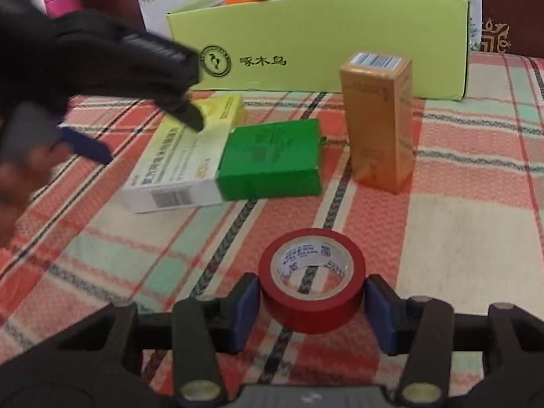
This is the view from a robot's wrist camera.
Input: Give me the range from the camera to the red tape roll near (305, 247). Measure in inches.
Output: Somewhere near 5.8 inches.
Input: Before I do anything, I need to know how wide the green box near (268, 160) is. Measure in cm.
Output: Maybe 6.0 centimetres.
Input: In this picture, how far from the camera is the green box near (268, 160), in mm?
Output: Estimated at 222 millimetres.
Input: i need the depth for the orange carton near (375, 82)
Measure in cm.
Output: About 17.2 centimetres from the camera.
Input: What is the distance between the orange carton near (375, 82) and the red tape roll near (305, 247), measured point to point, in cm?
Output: Roughly 8.4 centimetres in a straight line.
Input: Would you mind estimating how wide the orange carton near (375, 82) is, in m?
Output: I'd say 0.035 metres.
